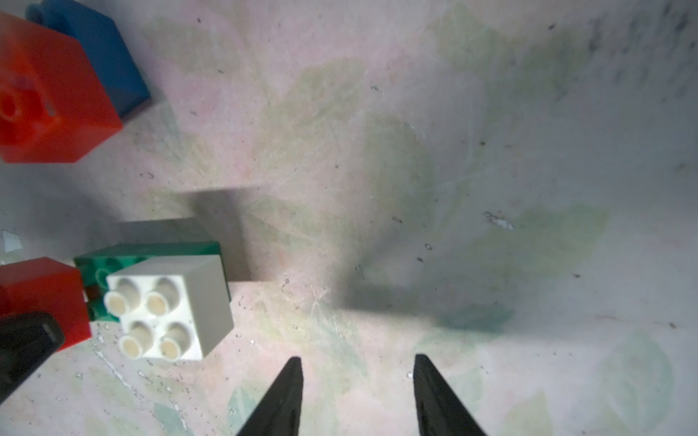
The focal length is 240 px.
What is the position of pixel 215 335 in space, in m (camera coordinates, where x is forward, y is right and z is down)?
(0.096, -0.053, 0.041)

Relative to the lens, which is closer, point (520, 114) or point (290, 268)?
point (520, 114)

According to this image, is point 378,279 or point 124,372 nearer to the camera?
point 378,279

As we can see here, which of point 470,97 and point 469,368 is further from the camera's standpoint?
point 469,368

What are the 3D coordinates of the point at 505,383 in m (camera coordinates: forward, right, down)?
(0.110, 0.069, 0.068)

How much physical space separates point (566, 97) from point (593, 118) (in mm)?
11

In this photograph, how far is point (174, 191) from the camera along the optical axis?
12.0 cm

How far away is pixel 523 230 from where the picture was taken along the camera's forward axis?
0.094m

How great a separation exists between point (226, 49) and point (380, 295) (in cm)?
11.7

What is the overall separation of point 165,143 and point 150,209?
0.034 meters

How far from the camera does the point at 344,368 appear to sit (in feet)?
0.407

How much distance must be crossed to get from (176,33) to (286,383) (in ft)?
0.444

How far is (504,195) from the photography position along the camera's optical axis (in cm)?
9.3

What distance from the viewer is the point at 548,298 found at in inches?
3.87

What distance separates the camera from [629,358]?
9.8cm

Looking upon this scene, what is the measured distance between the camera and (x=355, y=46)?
91 millimetres

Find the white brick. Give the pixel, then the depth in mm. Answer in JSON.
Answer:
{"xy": [169, 305], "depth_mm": 81}

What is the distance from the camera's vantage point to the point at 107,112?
9.2 centimetres
